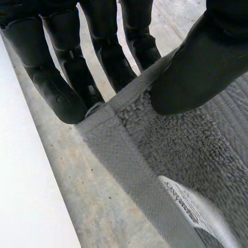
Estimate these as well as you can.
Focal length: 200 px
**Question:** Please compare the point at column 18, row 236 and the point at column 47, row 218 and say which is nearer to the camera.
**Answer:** the point at column 18, row 236

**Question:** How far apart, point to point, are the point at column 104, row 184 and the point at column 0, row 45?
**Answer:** 61.5cm

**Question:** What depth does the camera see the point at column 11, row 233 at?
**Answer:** 36.0cm

